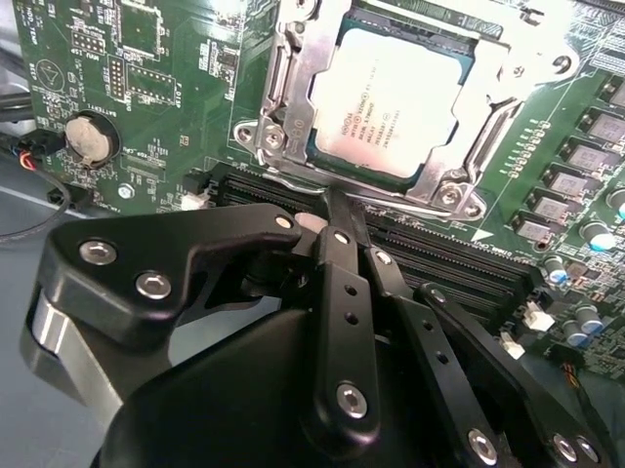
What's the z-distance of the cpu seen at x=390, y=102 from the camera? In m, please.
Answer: That's 0.130 m.
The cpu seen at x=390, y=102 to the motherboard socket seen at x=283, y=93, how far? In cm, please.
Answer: Roughly 3.8 cm in a straight line.
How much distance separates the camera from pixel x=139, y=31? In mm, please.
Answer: It's roughly 141 mm from the lens.
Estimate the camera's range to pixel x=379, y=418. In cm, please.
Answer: Estimated at 6.6 cm.
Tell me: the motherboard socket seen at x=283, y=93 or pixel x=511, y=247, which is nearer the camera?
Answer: The motherboard socket seen at x=283, y=93 is the nearer one.
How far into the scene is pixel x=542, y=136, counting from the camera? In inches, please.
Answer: Close to 5.2 in.
